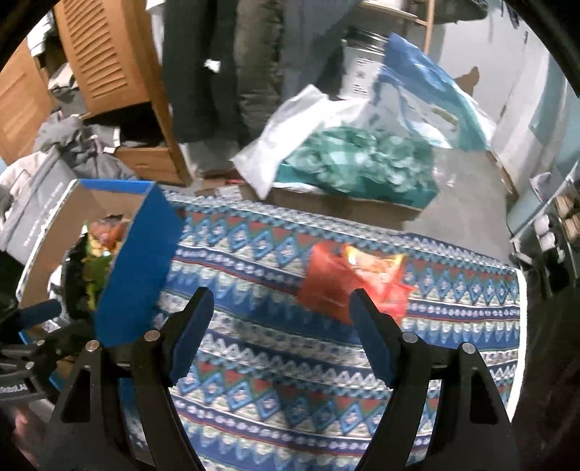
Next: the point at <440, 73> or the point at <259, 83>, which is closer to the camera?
point at <440, 73>

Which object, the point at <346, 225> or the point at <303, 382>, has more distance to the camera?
point at <346, 225>

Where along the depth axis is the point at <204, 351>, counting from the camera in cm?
23.6

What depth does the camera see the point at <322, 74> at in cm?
39.8

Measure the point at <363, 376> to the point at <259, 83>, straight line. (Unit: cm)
51.2

